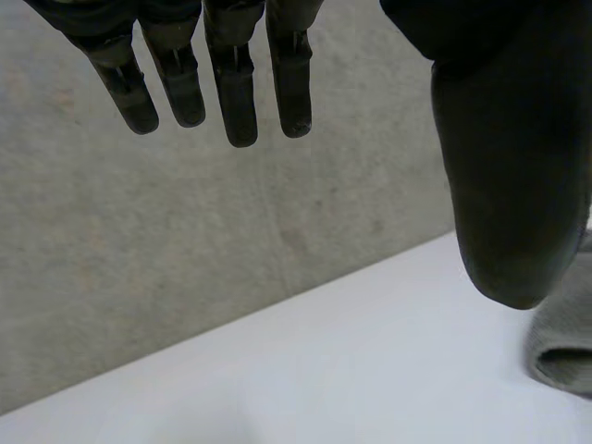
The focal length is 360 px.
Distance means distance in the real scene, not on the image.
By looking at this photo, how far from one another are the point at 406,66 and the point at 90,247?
0.671 metres

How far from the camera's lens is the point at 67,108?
20.39 inches

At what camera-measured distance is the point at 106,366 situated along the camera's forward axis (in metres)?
0.561

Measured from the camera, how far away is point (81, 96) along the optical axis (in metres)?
0.523

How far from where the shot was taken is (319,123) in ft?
2.202

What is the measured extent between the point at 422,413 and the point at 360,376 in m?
0.088

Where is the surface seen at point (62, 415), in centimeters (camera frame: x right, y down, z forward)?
(-31.4, 25.6, 48.2)

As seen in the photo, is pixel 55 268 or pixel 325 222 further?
pixel 325 222

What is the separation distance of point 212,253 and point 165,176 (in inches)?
5.81

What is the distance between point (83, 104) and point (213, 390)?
0.444 metres

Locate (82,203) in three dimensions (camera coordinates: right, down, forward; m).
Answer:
(-0.317, -0.031, 0.535)

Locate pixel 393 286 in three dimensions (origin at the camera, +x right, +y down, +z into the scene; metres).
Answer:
(0.166, 0.105, 0.624)

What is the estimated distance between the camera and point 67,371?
54.1cm

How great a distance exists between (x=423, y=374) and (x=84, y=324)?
1.597 ft

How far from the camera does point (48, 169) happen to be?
0.515m

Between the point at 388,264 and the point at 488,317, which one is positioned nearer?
the point at 488,317

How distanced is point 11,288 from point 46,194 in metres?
0.140

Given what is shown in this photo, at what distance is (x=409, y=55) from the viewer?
0.736 metres

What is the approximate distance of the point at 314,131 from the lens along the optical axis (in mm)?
668

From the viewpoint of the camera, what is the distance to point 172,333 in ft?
1.957

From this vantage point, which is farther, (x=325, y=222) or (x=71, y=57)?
(x=325, y=222)
